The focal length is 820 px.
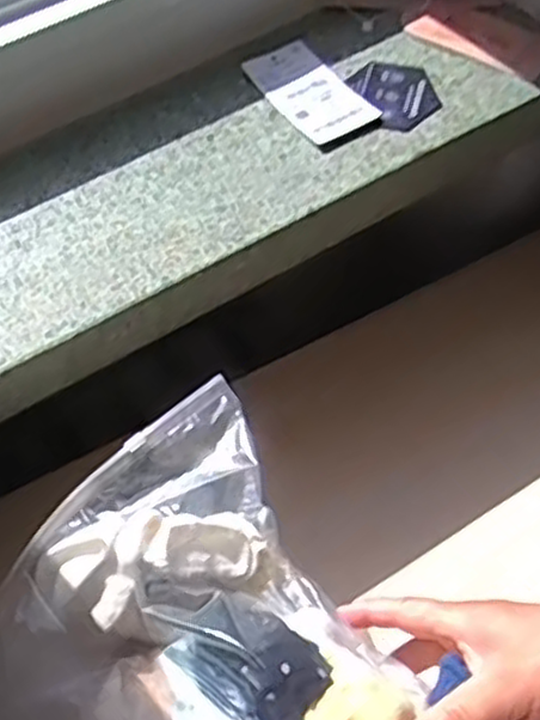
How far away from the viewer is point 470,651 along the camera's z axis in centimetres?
39.8

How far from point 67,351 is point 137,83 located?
0.313 metres

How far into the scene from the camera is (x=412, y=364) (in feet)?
2.562

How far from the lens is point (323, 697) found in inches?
14.94

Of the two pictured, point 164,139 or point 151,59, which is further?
point 151,59

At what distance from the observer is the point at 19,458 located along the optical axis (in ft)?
2.323

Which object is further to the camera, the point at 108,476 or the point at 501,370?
the point at 501,370

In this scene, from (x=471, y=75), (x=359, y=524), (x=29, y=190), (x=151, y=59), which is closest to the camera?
(x=29, y=190)

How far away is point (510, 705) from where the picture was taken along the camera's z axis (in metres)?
0.364

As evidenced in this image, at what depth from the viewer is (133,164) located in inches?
22.01

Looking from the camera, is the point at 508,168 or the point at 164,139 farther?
the point at 508,168

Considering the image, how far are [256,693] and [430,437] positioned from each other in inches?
17.70

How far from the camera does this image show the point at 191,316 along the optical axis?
20.78 inches

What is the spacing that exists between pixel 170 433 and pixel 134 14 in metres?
0.374

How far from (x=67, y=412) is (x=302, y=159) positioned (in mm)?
314

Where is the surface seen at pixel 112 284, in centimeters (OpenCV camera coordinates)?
(-9.6, -4.6, 50.1)

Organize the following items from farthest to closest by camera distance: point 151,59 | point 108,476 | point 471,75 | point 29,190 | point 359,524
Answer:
1. point 359,524
2. point 151,59
3. point 471,75
4. point 29,190
5. point 108,476

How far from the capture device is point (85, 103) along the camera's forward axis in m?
0.688

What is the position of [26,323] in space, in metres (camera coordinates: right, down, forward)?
(-0.143, -0.021, 0.479)

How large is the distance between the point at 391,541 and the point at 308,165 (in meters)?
0.403

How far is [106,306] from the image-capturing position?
1.608 ft

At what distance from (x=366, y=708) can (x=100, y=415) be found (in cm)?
42.8

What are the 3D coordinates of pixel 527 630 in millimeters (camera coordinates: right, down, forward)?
(122, 129, 388)
